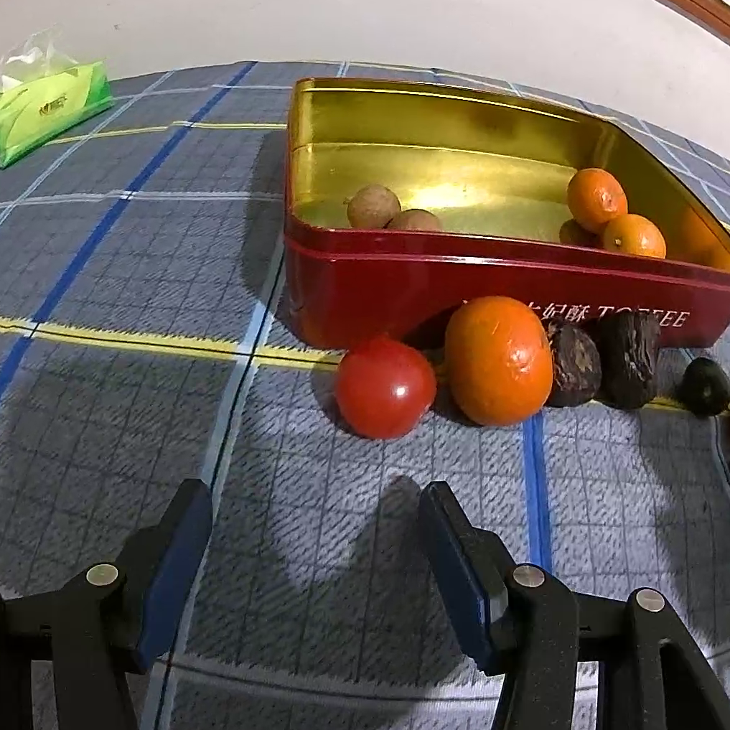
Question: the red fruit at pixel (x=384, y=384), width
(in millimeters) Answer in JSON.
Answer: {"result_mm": 29}

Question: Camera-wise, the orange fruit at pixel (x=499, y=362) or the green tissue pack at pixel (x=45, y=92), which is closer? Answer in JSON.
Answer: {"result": "orange fruit"}

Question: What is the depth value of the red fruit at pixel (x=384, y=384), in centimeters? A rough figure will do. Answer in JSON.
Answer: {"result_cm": 12}

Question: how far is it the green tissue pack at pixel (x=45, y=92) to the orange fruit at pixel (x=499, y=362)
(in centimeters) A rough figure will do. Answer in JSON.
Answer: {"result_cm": 42}

